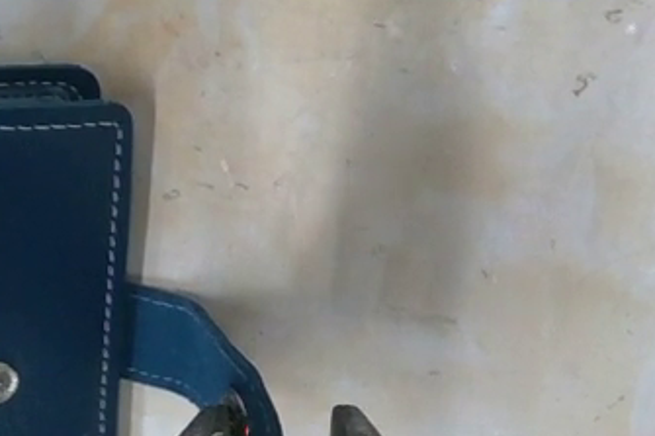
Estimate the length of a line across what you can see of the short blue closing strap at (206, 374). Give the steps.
Physical size ≈ 3.8 cm
Edges: (130, 316), (281, 431)
Apparent size = √((281 - 130)² + (431 - 316)²) = 190 px
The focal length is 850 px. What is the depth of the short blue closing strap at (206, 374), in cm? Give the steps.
Depth = focal length · physical size / apparent size = 850 · 3.8 / 190 = 17.0 cm
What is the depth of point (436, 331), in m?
0.159
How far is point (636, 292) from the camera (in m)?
0.147
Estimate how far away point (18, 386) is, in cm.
15.8
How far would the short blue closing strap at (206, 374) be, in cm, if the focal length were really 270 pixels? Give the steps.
Depth = focal length · physical size / apparent size = 270 · 3.8 / 190 = 5.4 cm
